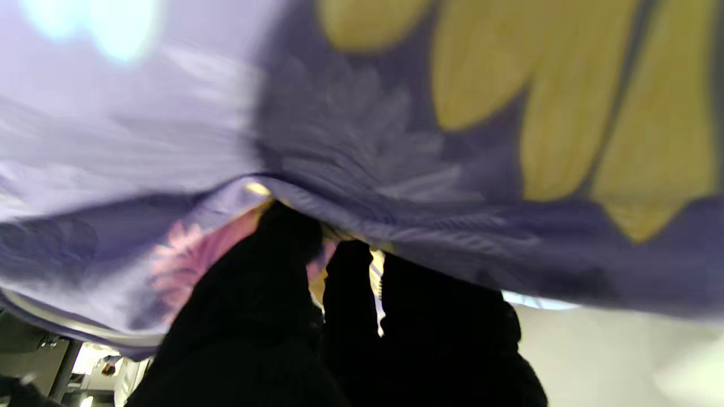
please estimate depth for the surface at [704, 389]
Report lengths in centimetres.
Depth: 41.2 centimetres.

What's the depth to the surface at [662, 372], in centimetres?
Close to 44.7 centimetres.

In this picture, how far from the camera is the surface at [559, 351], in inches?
It's roughly 20.0 inches from the lens.

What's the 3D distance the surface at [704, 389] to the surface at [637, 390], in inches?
That's roughly 3.0 inches.

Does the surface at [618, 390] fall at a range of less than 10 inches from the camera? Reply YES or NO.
NO

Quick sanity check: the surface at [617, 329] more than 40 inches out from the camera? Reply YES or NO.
NO

